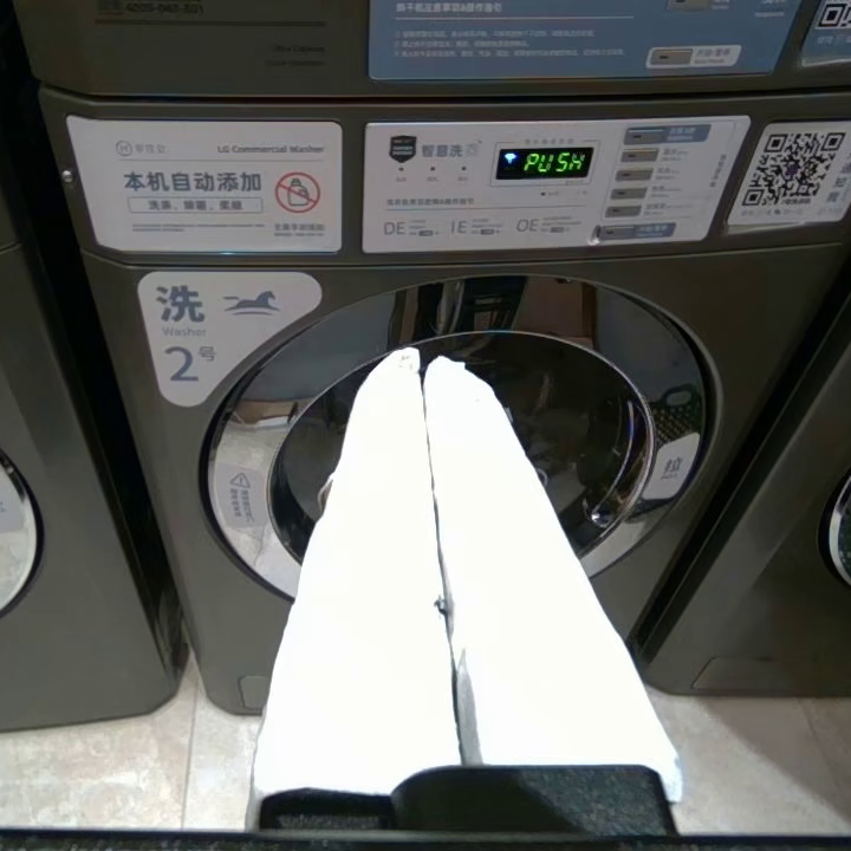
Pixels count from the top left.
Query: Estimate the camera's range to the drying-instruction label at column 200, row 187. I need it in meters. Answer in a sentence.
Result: From the viewpoint of this photo, the drying-instruction label at column 200, row 187 is 0.562 m away.
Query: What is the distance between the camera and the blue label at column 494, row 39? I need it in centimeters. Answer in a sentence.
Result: The depth of the blue label at column 494, row 39 is 49.2 cm.
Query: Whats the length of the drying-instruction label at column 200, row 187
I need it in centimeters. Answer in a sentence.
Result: A ruler laid along the drying-instruction label at column 200, row 187 would read about 18.8 cm.
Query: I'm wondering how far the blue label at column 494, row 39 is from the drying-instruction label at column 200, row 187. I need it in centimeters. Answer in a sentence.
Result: The vector from the drying-instruction label at column 200, row 187 to the blue label at column 494, row 39 has a length of 22.5 cm.
